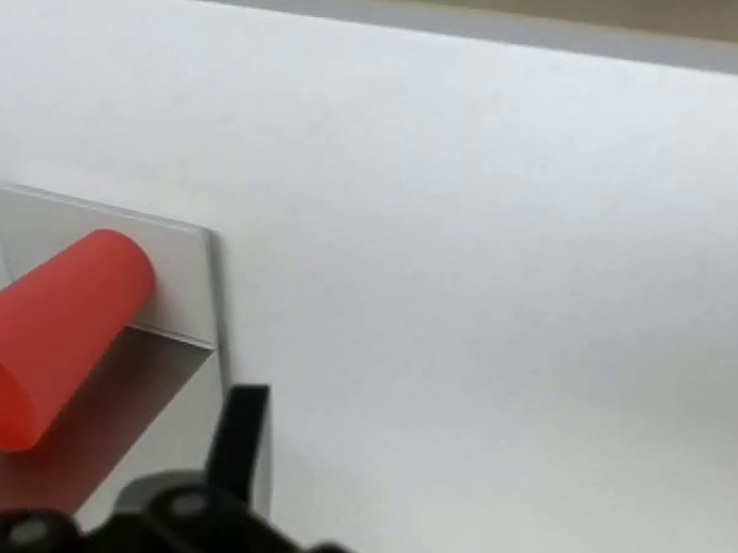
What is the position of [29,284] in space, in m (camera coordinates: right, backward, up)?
(-0.213, -0.560, -0.005)

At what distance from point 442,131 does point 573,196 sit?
83 mm

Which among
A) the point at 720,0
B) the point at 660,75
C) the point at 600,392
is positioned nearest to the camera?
the point at 660,75

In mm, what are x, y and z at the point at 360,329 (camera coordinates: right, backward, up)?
(-6, -619, -37)

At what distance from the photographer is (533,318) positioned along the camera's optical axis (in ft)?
1.851

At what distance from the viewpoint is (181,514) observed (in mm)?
111

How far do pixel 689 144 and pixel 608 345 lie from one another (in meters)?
0.137

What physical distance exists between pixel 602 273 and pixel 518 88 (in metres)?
0.121

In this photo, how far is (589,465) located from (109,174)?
387mm

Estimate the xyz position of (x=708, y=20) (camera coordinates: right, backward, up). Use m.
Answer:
(0.213, -0.580, 0.160)

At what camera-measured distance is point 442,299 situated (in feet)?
1.906

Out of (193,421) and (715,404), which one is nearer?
(715,404)

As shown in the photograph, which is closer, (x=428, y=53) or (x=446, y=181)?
(x=428, y=53)

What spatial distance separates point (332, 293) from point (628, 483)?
0.783 feet

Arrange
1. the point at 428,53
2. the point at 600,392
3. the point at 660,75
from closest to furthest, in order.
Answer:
the point at 660,75 < the point at 428,53 < the point at 600,392

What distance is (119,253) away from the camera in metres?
0.615

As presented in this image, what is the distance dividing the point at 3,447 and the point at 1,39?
0.268 metres

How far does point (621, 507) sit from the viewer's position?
0.618m

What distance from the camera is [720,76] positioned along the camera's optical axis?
453 millimetres

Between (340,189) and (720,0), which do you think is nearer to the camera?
(340,189)

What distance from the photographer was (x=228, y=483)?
0.409 feet

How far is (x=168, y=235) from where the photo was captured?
616mm

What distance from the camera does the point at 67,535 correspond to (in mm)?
105
